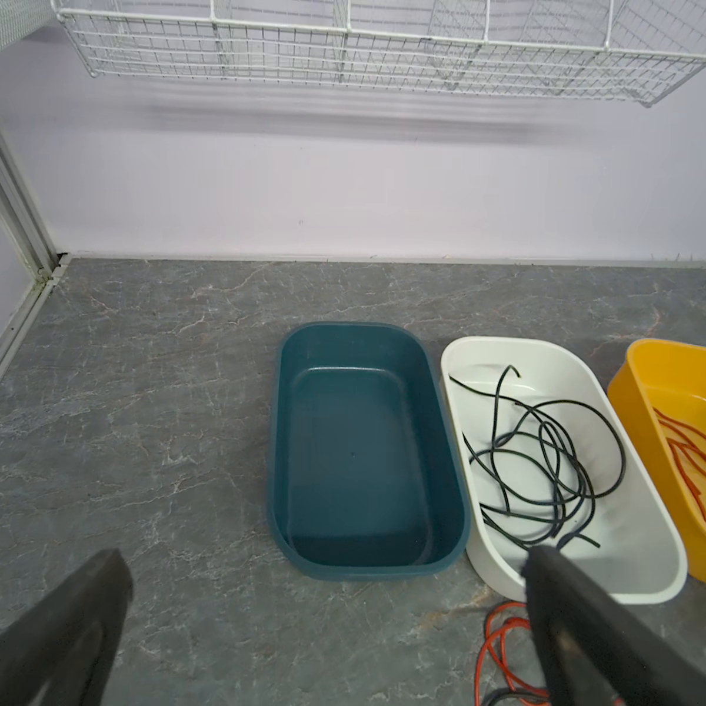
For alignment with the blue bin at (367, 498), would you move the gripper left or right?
right

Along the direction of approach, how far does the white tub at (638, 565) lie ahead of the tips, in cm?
15.8 centimetres

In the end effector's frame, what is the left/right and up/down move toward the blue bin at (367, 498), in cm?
right: 5.1 centimetres and down: 20.7 centimetres

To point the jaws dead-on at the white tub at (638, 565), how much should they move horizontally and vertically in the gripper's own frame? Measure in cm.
right: 27.3 centimetres and down: 21.6 centimetres

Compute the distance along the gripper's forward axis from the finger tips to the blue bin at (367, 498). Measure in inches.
8.7 inches

